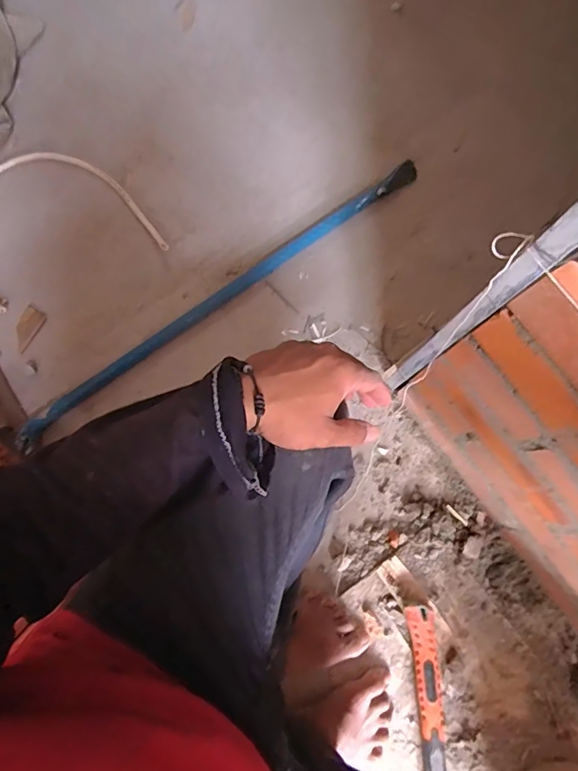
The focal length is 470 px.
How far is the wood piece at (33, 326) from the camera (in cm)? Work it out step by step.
Edge pixels: (44, 312), (18, 350)
Physical size ≈ 7.3 cm
Apparent size = √((44 - 18)² + (350 - 312)²) = 46 px
Depth = focal length · physical size / apparent size = 470 · 7.3 / 46 = 74.6 cm
